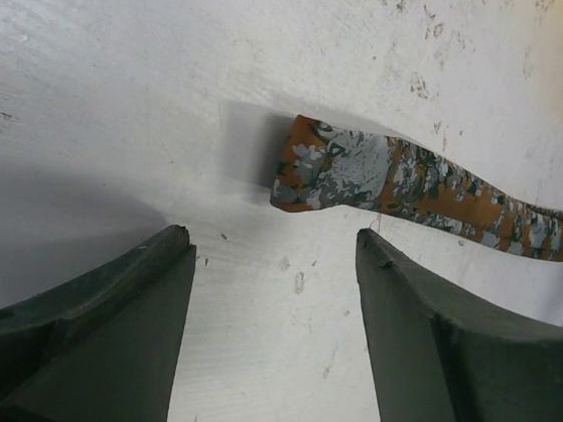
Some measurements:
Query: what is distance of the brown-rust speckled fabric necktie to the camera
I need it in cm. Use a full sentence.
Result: In camera coordinates, the brown-rust speckled fabric necktie has a depth of 18.1 centimeters.
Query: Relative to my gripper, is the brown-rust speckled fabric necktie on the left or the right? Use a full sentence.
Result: Relative to the end effector, the brown-rust speckled fabric necktie falls on the right.
